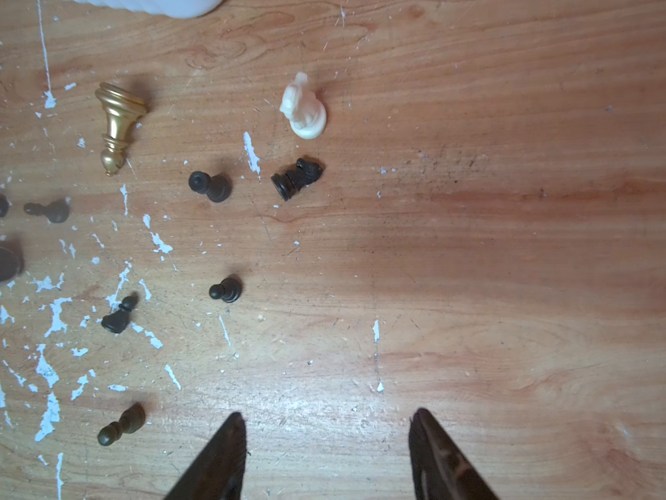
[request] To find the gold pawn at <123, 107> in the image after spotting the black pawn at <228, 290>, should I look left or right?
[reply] left
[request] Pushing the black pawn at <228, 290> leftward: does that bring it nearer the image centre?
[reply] no
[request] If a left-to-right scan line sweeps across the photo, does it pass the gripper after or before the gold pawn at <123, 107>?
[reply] after
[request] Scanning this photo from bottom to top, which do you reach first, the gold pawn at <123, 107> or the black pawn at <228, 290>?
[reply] the black pawn
